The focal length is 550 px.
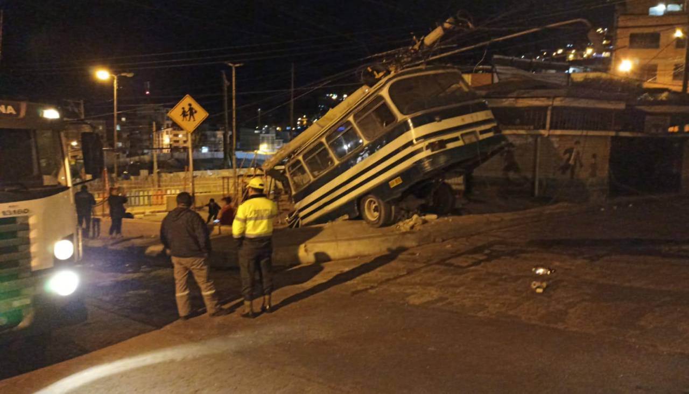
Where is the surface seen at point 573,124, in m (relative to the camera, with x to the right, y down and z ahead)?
(7.22, -2.29, 17.30)

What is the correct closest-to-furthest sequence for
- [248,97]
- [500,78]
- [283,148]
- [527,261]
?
[527,261], [283,148], [500,78], [248,97]

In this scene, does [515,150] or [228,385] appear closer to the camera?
[228,385]

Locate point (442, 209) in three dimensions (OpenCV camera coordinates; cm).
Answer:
(254, 32, 1422)

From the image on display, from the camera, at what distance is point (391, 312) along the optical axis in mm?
7117

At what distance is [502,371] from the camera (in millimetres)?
5055

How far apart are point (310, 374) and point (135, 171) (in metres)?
49.8

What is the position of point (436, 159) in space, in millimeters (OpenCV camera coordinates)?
(1868, -767, 11172)

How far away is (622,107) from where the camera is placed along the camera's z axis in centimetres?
1762

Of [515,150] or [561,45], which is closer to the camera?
[515,150]

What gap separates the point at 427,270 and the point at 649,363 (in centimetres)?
441

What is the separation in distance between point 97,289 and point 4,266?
171 inches

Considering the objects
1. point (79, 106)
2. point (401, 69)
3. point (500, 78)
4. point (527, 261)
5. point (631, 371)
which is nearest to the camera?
point (631, 371)

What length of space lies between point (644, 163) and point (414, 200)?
11471 mm

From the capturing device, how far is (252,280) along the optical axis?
710cm

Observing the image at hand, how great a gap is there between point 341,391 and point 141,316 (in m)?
3.87

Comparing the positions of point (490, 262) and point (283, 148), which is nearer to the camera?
point (490, 262)

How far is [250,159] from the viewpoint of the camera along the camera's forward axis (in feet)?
173

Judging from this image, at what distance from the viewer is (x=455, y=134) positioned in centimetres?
1146

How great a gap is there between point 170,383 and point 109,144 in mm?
51092

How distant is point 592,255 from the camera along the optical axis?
9.81 meters

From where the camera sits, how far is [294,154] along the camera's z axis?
46.2 ft

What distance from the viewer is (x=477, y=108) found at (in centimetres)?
1201
